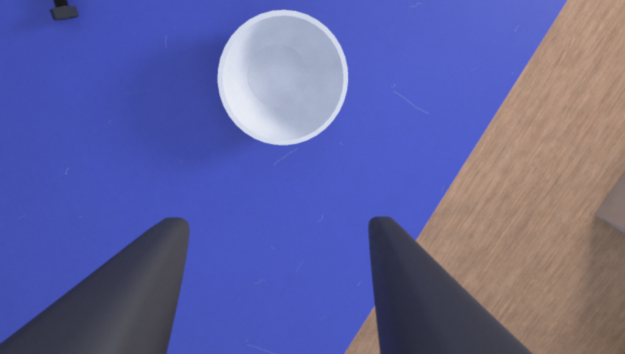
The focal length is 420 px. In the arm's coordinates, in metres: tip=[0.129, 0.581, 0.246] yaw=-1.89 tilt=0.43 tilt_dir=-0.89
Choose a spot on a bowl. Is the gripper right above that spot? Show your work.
Bowl: pixel (282, 77)
Spot straight below the gripper: (238, 121)
Offset right in the image ≈ 0.034 m
Offset up in the image ≈ 0.023 m
Image right, in the arm's axes = (cos(yaw), sin(yaw)) = (cos(-1.89), sin(-1.89)) = (-0.314, -0.949)
Image up, in the arm's axes = (-sin(yaw), cos(yaw)) = (0.949, -0.314)
Move = offset right × image right + offset up × image up = 0.034 × (-0.314, -0.949) + 0.023 × (0.949, -0.314) = (0.011, -0.039) m
Goal = tip + move = (0.129, 0.581) + (0.011, -0.039) = (0.140, 0.542) m
Distance to move = √(0.011² + (-0.039)²) = 0.041 m
Lined up (within 0.02 m)? 0.041 ≥ 0.02, so no
